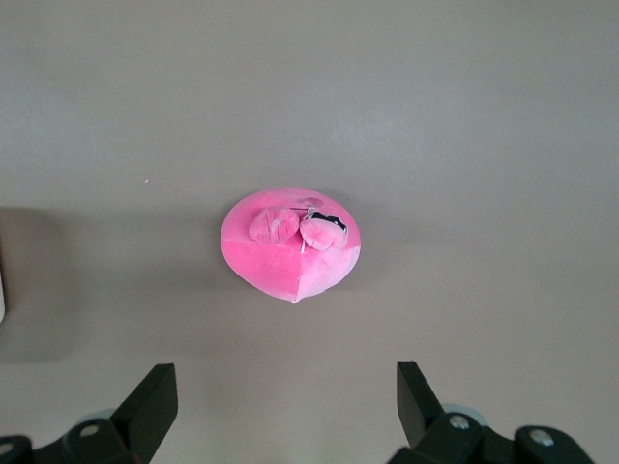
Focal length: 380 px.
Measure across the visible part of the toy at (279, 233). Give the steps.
Real size ~ 16.9 cm
Endpoints: (236, 205), (344, 276)
Size in pixels = sqrt((344 - 236)**2 + (276 - 205)**2) = 129 px
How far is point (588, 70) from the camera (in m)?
0.543
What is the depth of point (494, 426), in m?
0.647
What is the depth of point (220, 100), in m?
0.544
